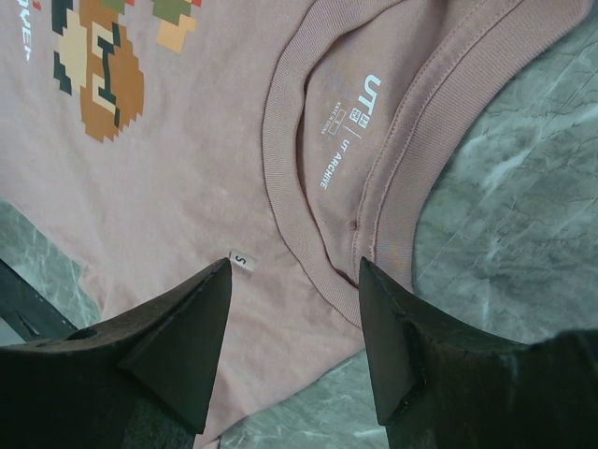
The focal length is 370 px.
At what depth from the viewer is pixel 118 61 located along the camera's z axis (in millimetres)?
240

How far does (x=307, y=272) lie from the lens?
0.206 metres

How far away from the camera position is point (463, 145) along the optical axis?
0.488 feet

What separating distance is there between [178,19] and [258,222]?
12.1cm

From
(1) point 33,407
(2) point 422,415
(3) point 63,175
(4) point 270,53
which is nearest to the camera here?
(1) point 33,407

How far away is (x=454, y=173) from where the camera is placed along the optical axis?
6.06 inches

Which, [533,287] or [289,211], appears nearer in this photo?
[533,287]

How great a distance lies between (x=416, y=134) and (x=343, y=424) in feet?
0.622

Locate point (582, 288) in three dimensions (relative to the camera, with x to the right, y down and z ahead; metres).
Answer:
(0.108, 0.026, 0.142)

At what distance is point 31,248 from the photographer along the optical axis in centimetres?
43.0

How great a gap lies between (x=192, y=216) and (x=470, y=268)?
171 mm

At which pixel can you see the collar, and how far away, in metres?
(374, 187), 0.163 metres

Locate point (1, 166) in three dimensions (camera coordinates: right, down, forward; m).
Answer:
(-0.336, -0.061, 0.400)

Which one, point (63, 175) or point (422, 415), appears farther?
point (63, 175)

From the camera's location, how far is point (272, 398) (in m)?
0.258

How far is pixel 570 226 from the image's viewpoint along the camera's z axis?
0.138 metres

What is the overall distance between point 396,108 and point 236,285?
15.3cm

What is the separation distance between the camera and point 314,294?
20.7 cm
